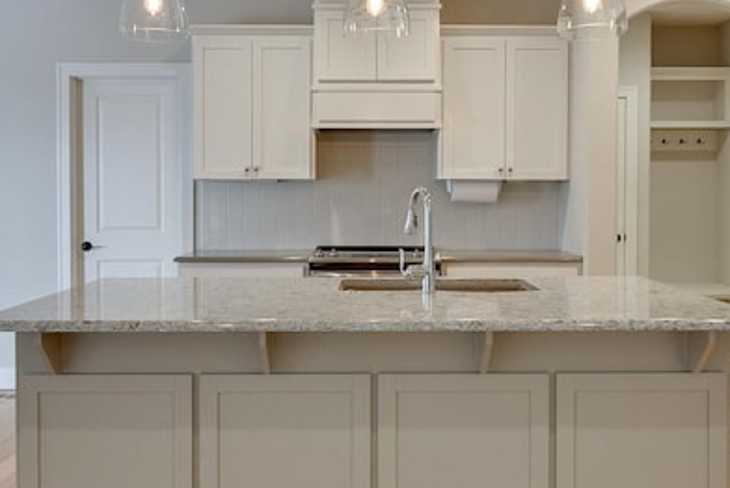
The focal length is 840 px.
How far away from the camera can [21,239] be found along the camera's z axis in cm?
540

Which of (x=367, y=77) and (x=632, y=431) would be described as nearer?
(x=632, y=431)

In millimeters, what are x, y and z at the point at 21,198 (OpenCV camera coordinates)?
(-2179, -291, 5391)

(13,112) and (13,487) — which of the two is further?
(13,112)

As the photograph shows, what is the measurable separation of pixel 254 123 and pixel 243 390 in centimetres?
261

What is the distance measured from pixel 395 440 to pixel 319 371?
1.04ft

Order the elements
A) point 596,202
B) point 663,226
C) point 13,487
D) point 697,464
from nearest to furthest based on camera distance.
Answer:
point 697,464
point 13,487
point 596,202
point 663,226

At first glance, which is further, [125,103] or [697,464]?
[125,103]

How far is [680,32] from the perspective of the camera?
22.1ft

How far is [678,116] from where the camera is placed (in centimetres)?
672

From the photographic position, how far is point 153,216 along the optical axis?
545 cm

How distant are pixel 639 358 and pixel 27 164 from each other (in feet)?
13.6

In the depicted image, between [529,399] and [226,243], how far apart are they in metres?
3.10

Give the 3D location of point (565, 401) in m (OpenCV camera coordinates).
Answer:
(0.62, 0.49, 2.61)

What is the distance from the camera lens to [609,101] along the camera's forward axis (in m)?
4.61

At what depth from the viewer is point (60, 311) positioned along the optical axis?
2.49 meters

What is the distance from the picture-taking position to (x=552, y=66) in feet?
16.0

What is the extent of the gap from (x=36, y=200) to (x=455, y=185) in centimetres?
265

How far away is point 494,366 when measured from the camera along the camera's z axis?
2.62 metres

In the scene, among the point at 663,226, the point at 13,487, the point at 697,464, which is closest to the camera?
the point at 697,464

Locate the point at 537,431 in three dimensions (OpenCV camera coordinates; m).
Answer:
(0.53, 0.58, 2.61)

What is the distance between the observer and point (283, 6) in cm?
525

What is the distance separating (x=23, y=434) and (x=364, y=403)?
104 centimetres
